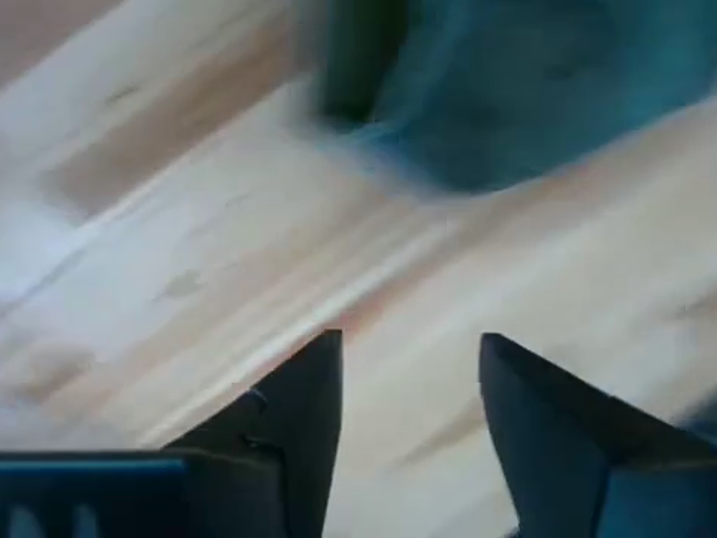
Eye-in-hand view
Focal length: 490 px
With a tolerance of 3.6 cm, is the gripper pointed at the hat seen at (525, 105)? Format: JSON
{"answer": false}
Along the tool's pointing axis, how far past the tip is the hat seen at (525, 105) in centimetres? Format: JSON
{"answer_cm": 9.9}
